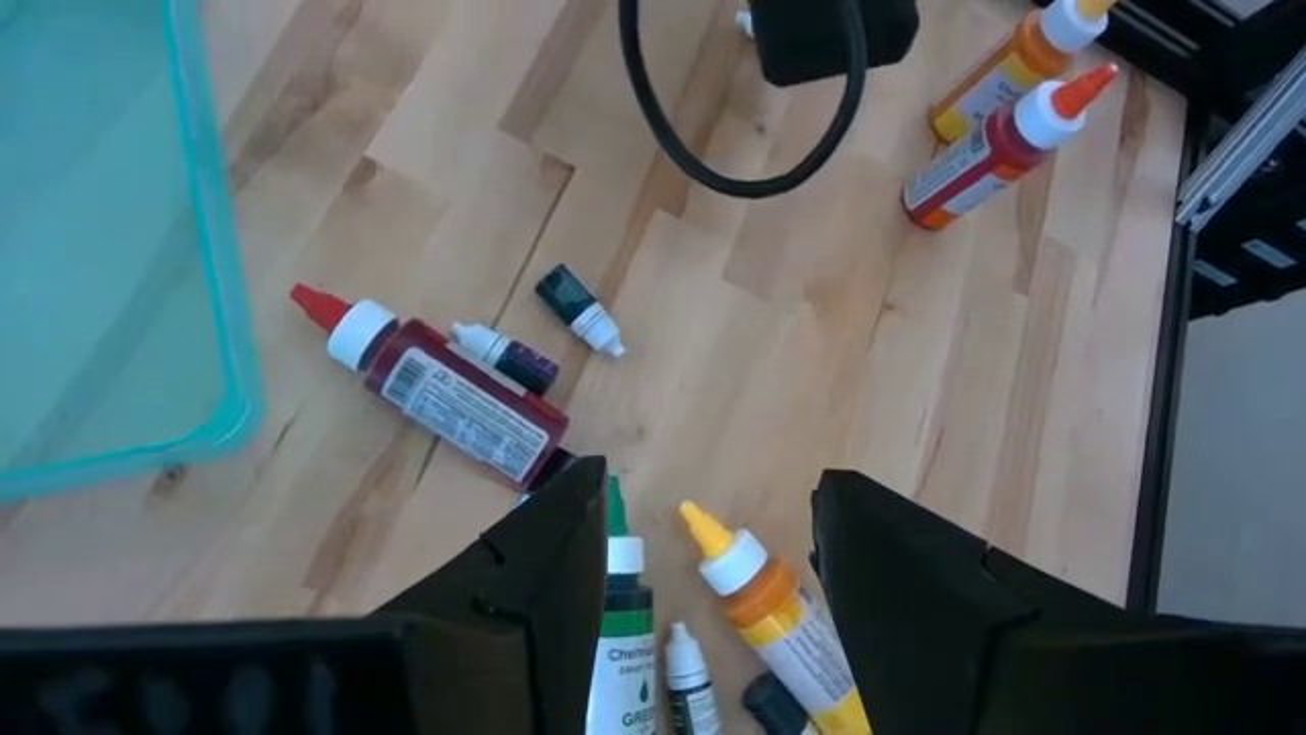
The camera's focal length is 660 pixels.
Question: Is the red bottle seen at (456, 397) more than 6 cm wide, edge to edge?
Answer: no

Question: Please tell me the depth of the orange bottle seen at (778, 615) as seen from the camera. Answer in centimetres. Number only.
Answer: 26.7

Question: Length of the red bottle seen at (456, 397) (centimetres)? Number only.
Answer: 12.0

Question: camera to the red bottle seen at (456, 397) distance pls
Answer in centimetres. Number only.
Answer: 25.3

